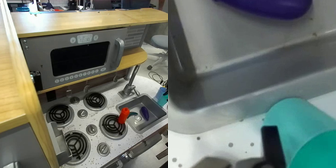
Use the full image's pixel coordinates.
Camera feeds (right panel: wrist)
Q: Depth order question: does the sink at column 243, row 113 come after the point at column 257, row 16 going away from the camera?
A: No.
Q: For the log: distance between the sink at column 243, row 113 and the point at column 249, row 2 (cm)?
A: 8.1 centimetres.
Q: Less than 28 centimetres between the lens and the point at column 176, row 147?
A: Yes.
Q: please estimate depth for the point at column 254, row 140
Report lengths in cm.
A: 23.1 centimetres.
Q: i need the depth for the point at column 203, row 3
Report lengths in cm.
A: 26.9 centimetres.
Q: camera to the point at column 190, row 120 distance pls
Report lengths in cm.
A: 21.6 centimetres.
